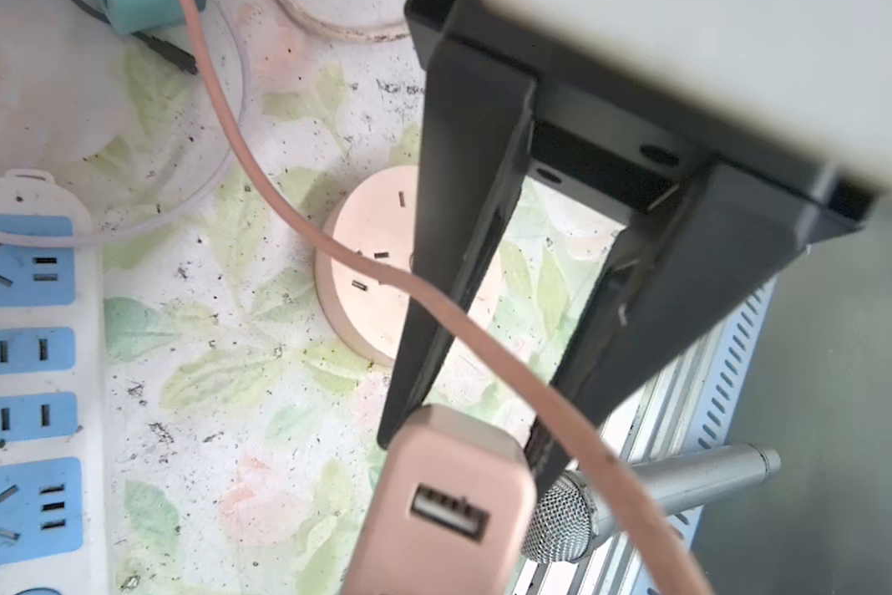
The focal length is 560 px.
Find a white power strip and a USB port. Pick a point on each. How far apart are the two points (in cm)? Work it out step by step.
White power strip: pixel (20, 297), depth ≈ 22.0 cm
USB port: pixel (448, 511), depth ≈ 9.2 cm
Offset across the image ≈ 16.7 cm
Depth offset = 22.0 - 9.2 = 12.8 cm
Distance = sqrt(offset across the image^2 + depth offset^2) = sqrt(16.7^2 + 12.8^2) = 21.0 cm
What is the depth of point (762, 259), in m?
0.095
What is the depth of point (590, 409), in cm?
11.0
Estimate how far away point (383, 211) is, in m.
0.293
